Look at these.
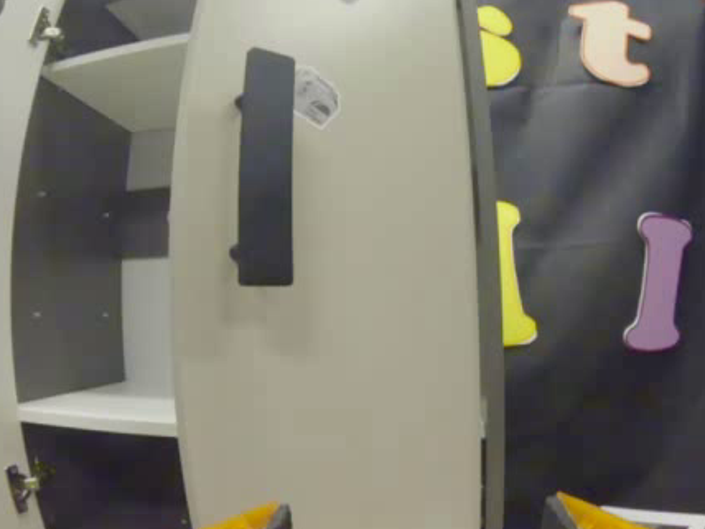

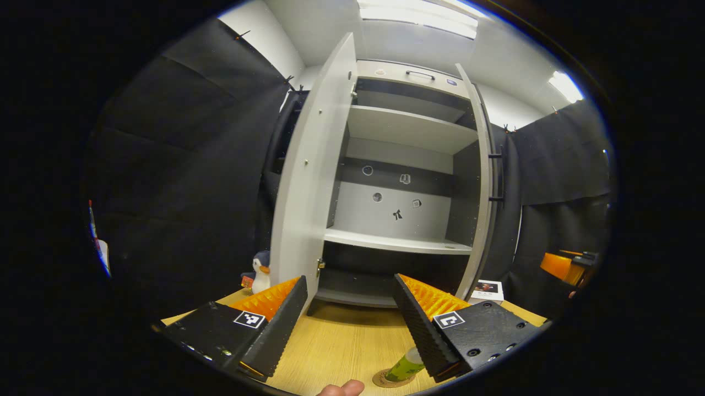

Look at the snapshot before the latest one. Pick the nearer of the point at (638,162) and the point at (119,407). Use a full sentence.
Measured from the camera, the closer of the point at (638,162) and the point at (119,407) is the point at (119,407).
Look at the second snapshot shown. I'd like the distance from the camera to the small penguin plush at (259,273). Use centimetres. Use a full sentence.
The small penguin plush at (259,273) is at a depth of 48.2 cm.
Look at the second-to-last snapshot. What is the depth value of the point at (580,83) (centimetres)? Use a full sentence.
The depth of the point at (580,83) is 93.4 cm.
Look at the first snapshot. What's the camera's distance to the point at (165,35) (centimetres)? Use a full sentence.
In camera coordinates, the point at (165,35) has a depth of 73.2 cm.
